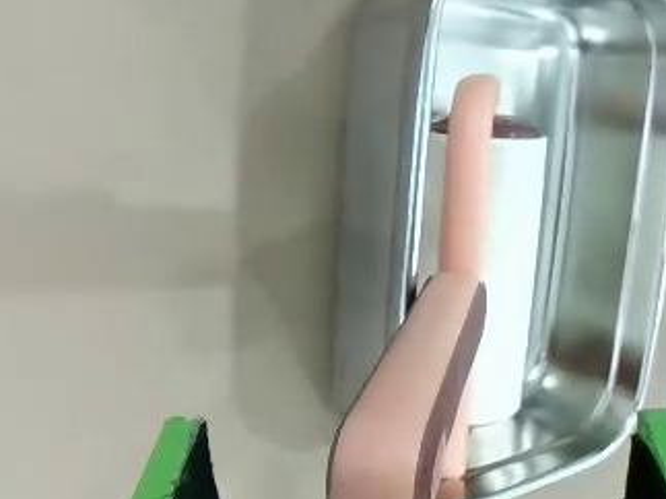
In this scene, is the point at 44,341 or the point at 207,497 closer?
the point at 207,497

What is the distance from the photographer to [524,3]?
0.869ft

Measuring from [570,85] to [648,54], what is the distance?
0.123 ft

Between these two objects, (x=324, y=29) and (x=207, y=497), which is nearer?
(x=207, y=497)

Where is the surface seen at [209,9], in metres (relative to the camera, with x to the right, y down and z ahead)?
(-0.038, -0.071, 0.213)

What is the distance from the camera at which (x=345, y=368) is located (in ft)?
0.835

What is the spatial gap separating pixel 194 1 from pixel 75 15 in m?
0.036

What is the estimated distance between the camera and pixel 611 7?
0.256m

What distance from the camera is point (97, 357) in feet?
0.724

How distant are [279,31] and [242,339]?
10.0 cm

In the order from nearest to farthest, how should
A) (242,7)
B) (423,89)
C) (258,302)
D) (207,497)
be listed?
(207,497), (423,89), (242,7), (258,302)

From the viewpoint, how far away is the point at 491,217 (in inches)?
9.18

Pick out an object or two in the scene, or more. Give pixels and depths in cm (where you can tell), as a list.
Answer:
- pan (545, 217)
- pink handle (417, 419): 13.8 cm

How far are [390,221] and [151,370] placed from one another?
0.089m

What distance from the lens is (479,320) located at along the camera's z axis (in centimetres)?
20.6

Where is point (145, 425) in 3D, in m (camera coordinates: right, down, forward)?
(-0.061, 0.057, 0.234)

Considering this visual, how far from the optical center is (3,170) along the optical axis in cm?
19.4

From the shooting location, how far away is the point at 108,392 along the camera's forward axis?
225 mm
